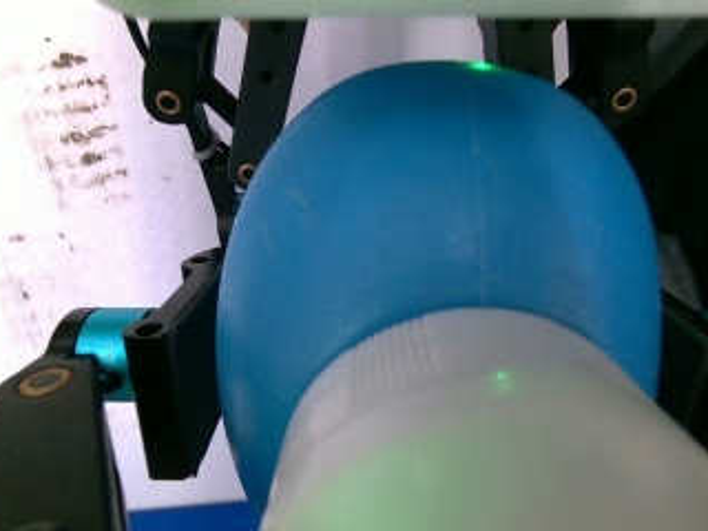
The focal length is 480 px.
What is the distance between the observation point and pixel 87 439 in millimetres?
64

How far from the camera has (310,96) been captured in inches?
9.15

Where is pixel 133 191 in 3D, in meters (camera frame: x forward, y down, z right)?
(0.246, -0.038, -0.111)

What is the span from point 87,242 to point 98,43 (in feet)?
0.321

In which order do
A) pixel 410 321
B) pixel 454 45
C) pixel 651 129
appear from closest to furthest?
pixel 410 321 → pixel 454 45 → pixel 651 129

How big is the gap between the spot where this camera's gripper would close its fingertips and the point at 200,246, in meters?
0.169

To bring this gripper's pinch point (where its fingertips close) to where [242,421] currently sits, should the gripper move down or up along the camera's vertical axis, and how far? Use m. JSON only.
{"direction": "down", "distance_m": 0.017}

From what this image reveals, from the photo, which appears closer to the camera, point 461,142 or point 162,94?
point 461,142

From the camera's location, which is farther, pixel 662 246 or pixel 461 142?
pixel 662 246

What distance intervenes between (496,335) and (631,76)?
0.250 feet

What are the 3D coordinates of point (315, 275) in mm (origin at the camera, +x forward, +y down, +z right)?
(69, 1, -5)

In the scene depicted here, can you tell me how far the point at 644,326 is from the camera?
7.0 cm

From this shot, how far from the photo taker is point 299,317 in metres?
0.069

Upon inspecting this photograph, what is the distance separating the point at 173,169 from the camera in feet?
0.795

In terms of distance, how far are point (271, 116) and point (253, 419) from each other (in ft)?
0.212

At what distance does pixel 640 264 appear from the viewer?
0.070 meters

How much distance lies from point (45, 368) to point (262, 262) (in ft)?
0.136

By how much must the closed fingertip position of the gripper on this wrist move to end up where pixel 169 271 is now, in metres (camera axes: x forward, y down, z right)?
(0.145, -0.005, -0.111)

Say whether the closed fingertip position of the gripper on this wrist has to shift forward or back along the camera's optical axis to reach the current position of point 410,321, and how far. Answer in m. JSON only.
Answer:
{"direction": "back", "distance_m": 0.048}

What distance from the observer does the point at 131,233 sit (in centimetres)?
25.2

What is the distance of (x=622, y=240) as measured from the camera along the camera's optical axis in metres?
0.068

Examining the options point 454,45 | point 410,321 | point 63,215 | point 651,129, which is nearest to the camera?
point 410,321

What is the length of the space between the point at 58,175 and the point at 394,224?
9.36 inches

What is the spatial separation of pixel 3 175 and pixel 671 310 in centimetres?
28.7

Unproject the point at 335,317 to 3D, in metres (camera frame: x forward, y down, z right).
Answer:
(0.067, 0.007, -0.003)

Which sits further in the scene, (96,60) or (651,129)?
(651,129)

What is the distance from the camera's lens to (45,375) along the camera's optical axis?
0.253ft
